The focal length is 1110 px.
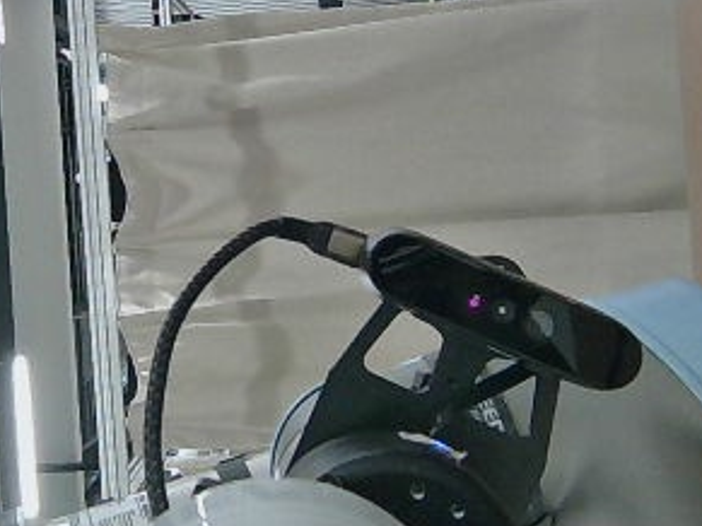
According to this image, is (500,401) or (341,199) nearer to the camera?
(500,401)

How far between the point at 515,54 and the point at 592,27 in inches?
5.25

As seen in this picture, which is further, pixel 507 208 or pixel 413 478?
pixel 507 208

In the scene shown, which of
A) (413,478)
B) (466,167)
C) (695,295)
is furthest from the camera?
(466,167)

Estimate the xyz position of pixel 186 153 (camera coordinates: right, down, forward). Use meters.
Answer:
(-0.295, -0.198, 1.994)

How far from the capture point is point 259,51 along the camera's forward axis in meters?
1.966

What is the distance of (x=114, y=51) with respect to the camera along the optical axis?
197.6cm

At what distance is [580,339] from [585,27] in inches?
65.76

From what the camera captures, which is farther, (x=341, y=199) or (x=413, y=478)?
(x=341, y=199)

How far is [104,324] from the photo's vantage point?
197.4cm

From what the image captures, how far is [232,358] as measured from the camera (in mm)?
2031

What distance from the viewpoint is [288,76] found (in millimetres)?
1970

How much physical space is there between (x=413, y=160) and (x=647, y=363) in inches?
59.56

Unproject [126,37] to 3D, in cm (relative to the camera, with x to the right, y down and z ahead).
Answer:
(-40.4, -40.9, 197.1)

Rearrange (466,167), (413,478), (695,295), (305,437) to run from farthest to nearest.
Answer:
(466,167) > (695,295) > (305,437) > (413,478)

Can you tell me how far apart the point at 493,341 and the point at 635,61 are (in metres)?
1.688

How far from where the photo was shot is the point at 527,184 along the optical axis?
197.9cm

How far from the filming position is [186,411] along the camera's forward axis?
204.7cm

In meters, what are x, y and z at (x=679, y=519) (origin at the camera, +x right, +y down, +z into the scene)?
(0.127, 0.100, 0.467)

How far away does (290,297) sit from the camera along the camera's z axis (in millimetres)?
2012

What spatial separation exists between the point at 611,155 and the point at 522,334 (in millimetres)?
1666

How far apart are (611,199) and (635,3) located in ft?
1.090

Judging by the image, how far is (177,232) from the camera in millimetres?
2004
